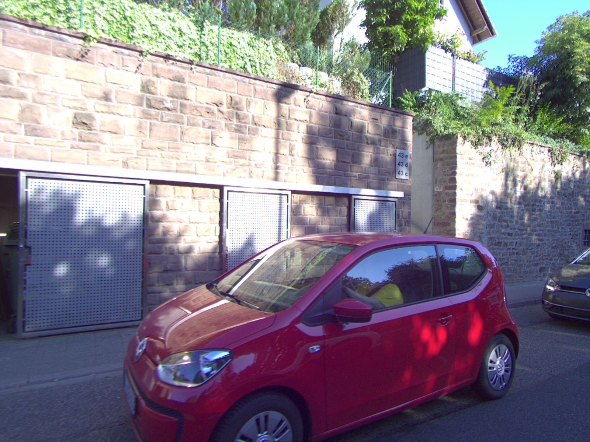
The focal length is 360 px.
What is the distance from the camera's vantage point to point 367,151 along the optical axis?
7.50m

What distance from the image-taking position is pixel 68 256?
15.9 ft

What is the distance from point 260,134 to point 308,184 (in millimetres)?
1196

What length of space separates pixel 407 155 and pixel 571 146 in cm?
692

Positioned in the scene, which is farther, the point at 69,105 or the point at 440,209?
the point at 440,209

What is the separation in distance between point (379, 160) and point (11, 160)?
6171mm

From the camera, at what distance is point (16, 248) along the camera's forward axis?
4.47 m

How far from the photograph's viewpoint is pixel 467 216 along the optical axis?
29.8 feet

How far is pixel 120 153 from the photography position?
5126 mm

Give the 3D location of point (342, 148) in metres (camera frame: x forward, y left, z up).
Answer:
(7.13, -0.93, 1.36)

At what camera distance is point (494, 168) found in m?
9.38

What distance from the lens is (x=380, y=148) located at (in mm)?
7625

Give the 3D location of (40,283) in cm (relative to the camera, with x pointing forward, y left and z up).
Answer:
(459, 322, -76)

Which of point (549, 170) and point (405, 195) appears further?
point (549, 170)

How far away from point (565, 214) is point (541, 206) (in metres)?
1.47

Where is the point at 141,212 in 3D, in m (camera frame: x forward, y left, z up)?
(5.21, 2.21, 0.12)

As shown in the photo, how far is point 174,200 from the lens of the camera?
18.2ft

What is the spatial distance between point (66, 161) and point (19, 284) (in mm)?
1594

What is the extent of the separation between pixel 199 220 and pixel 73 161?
1.84 m

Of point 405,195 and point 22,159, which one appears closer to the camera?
point 22,159

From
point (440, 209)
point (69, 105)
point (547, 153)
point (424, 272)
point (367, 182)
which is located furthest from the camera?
point (547, 153)

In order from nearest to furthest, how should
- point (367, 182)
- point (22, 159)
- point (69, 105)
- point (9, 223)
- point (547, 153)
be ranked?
point (22, 159) → point (69, 105) → point (9, 223) → point (367, 182) → point (547, 153)

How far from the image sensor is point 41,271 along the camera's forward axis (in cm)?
465
